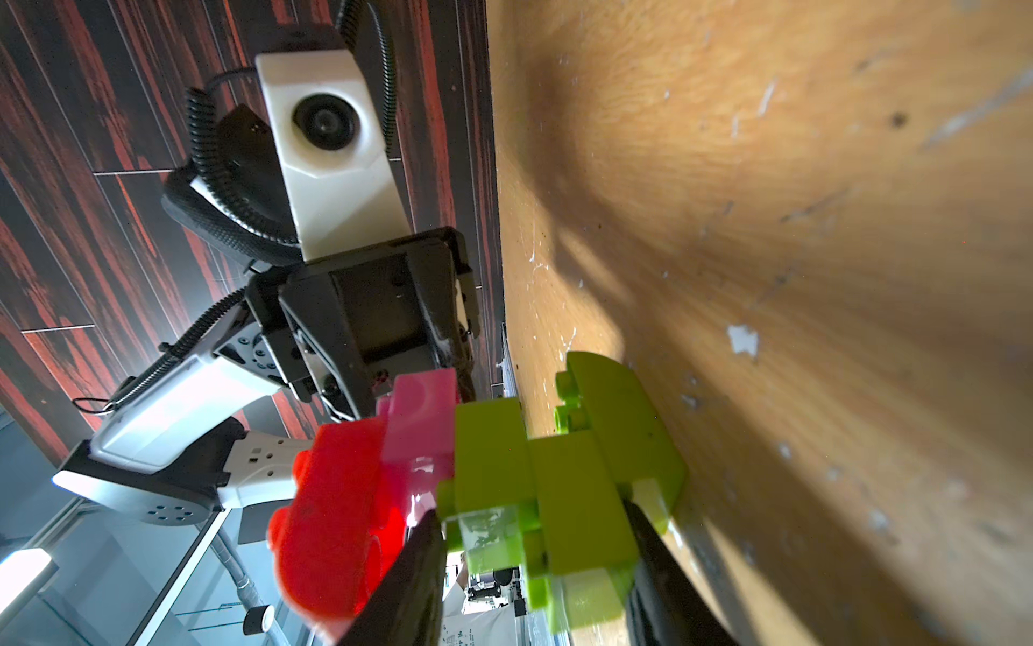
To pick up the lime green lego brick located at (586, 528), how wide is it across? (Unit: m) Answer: 0.018 meters
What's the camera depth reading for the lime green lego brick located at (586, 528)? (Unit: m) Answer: 0.075 meters
